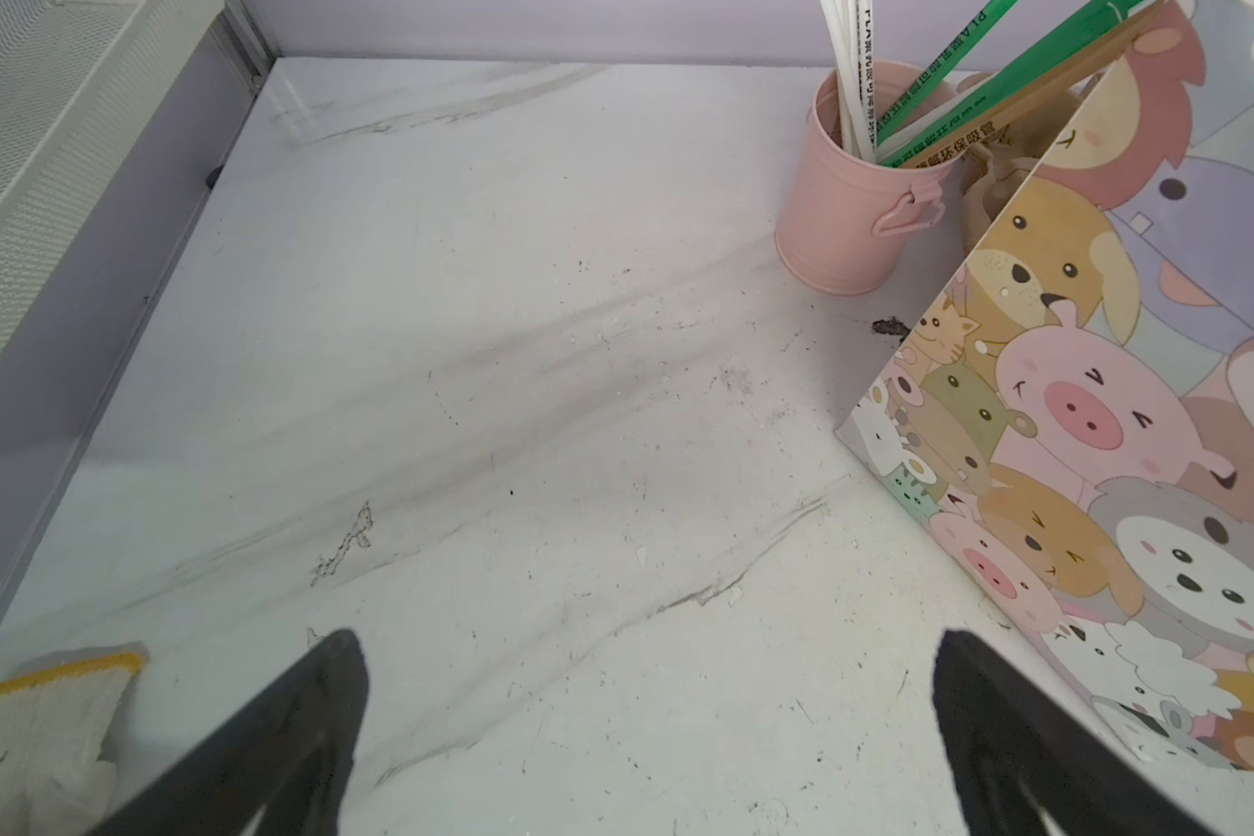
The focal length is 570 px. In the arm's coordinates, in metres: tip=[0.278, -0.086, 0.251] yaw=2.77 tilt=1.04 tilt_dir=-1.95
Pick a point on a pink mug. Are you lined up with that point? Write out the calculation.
Pink mug: at (853, 211)
Spot straight below the gripper: (639, 718)
Gap right in the image ≈ 0.129 m
Gap up in the image ≈ 0.245 m
Image right, in the arm's axes = (cos(yaw), sin(yaw)) = (cos(2.77), sin(2.77)) = (-0.932, 0.363)
Image up, in the arm's axes = (-sin(yaw), cos(yaw)) = (-0.363, -0.932)
Move = gap right × image right + gap up × image up = 0.129 × (-0.932, 0.363) + 0.245 × (-0.363, -0.932) = (-0.209, -0.182) m
New position = tip + move = (0.278, -0.086) + (-0.209, -0.182) = (0.069, -0.268) m
Length of the move = √((-0.209)² + (-0.182)²) = 0.277 m
Lined up (within 0.02 m)? 0.277 ≥ 0.02, so no
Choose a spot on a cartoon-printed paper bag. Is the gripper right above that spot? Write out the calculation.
Cartoon-printed paper bag: at (1168, 418)
Spot straight below the gripper: (639, 718)
Gap right in the image ≈ 0.163 m
Gap up in the image ≈ 0.069 m
Image right, in the arm's axes = (cos(yaw), sin(yaw)) = (cos(2.77), sin(2.77)) = (-0.932, 0.363)
Image up, in the arm's axes = (-sin(yaw), cos(yaw)) = (-0.363, -0.932)
Move = gap right × image right + gap up × image up = 0.163 × (-0.932, 0.363) + 0.069 × (-0.363, -0.932) = (-0.177, -0.005) m
New position = tip + move = (0.278, -0.086) + (-0.177, -0.005) = (0.101, -0.091) m
Length of the move = √((-0.177)² + (-0.005)²) = 0.177 m
Lined up (within 0.02 m)? 0.177 ≥ 0.02, so no
